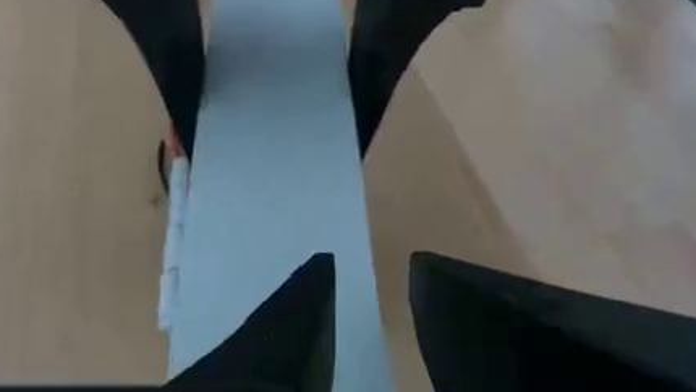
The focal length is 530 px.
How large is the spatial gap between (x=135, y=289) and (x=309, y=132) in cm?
9.2

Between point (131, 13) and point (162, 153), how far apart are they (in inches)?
3.64

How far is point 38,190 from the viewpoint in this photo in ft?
0.688

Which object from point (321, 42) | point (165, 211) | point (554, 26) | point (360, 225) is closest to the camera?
point (360, 225)

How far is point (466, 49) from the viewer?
31.6 cm

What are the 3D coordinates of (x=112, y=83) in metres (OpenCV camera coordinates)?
(-0.118, -0.056, 0.256)

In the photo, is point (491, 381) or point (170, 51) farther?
point (170, 51)

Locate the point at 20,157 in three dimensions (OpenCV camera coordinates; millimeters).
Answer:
(-141, -16, 219)

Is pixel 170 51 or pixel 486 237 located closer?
pixel 170 51

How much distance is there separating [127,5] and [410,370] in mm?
148

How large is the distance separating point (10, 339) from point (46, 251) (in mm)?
35

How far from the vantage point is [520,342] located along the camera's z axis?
2.62 inches

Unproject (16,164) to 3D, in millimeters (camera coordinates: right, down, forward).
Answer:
(-141, -13, 217)

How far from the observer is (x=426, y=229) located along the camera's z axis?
0.225 m

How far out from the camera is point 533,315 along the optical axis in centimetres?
6.4

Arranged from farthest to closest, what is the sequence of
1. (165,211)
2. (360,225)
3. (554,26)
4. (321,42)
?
1. (554,26)
2. (165,211)
3. (321,42)
4. (360,225)

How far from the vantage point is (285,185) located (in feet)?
0.460

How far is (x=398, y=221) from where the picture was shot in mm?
226

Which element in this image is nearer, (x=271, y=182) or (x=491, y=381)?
(x=491, y=381)

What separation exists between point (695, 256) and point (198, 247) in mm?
218

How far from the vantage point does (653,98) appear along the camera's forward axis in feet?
1.018

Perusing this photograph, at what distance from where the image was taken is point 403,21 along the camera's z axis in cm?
16.1

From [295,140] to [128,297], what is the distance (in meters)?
0.090
